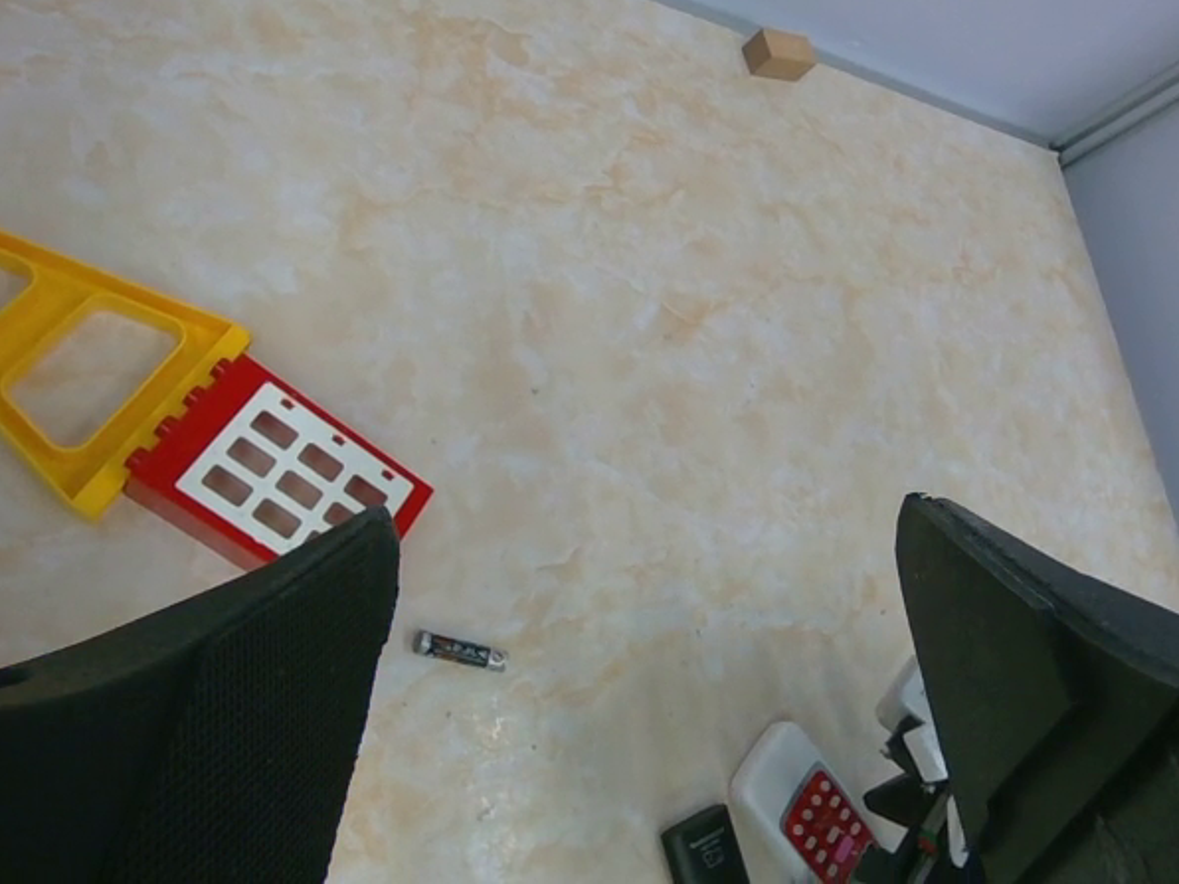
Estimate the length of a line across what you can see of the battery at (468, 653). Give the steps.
Real size ≈ 4.2 cm
Edges: (417, 640), (505, 663)
Size in pixels = sqrt((505 - 417)^2 + (663 - 640)^2) = 91 px
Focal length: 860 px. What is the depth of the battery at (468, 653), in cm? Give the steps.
Depth = focal length * real size / size in pixels = 860 * 4.2 / 91 = 39.7 cm
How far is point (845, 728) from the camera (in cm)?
49.4
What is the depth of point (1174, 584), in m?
0.753
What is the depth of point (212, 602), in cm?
10.0
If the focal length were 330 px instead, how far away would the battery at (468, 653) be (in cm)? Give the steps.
Depth = focal length * real size / size in pixels = 330 * 4.2 / 91 = 15.2 cm
